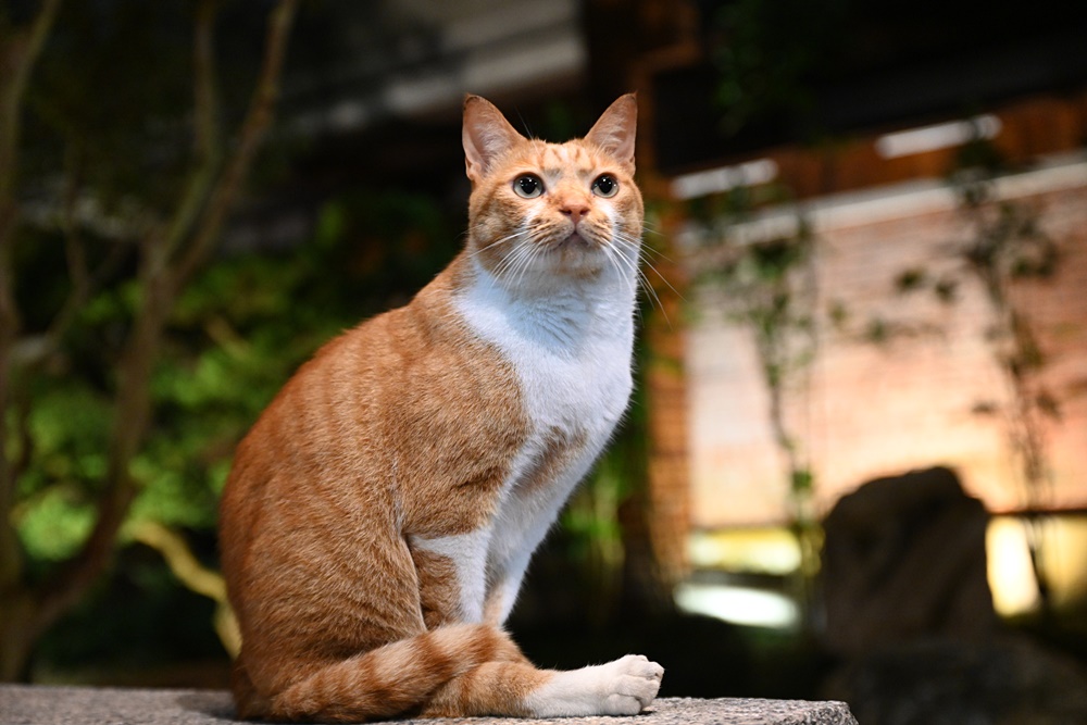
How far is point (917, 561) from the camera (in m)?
1.847
